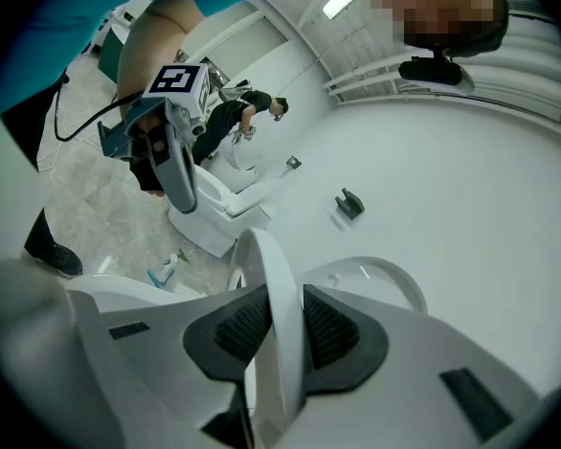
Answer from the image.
### Looking at this photo, what's the depth of the point at (339, 179)?
A) 103.7 centimeters
B) 65.1 centimeters
C) 165.1 centimeters
A)

### How far does the camera sit from the point at (351, 273)?
A) 17.9 centimeters
B) 38.9 centimeters
B)

### Is the point at (217, 161) nearer to the point the photo was taken from than the point at (331, 237)?
A) Yes
B) No
B)

### the point at (334, 235) further from lens than the point at (281, 228)
A) No
B) Yes
A)

### What depth would a depth sensor at the camera report for the point at (391, 118)?
A) 202.3 centimeters
B) 415.7 centimeters
C) 98.5 centimeters
C)

